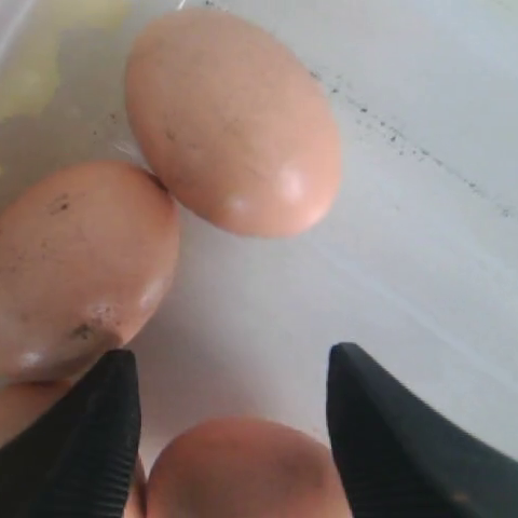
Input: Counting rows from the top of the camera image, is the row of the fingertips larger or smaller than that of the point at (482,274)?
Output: The row number is larger for the fingertips.
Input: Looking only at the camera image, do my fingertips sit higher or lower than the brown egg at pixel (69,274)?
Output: In the camera image, the fingertips appear lower than the brown egg at pixel (69,274).
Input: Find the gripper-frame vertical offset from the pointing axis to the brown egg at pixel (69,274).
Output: Around 0.026 m up, I think.
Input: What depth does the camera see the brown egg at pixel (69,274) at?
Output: 0.114 m from the camera.
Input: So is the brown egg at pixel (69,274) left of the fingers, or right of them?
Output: Left, I think.
